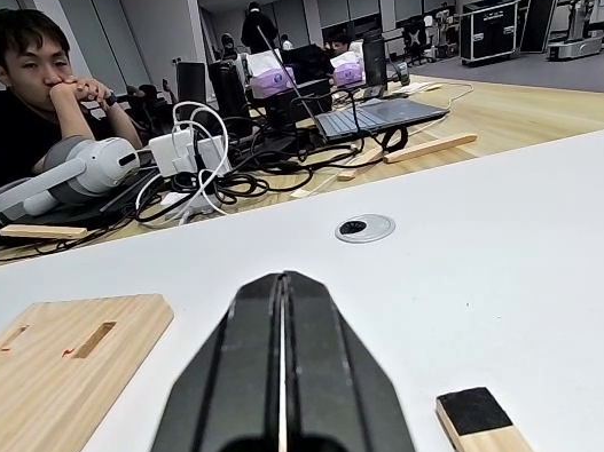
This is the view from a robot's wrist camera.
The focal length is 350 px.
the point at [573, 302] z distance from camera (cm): 20.5
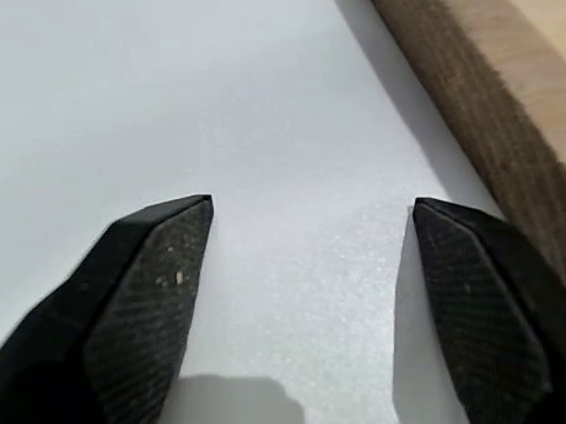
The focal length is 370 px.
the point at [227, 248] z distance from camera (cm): 10.1
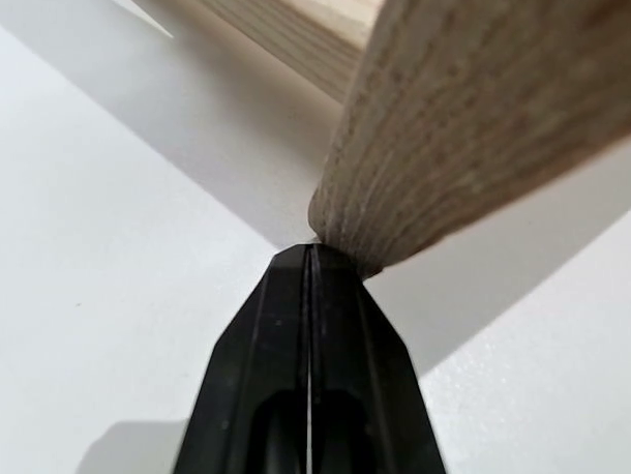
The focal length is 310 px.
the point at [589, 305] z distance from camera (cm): 11.4
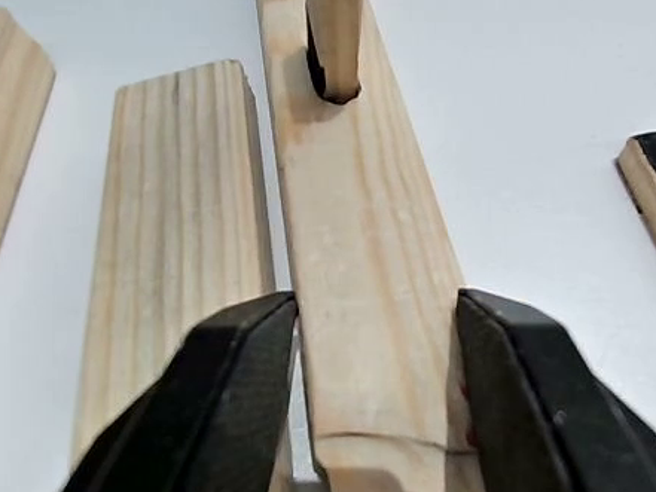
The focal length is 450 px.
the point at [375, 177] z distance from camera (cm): 11.6
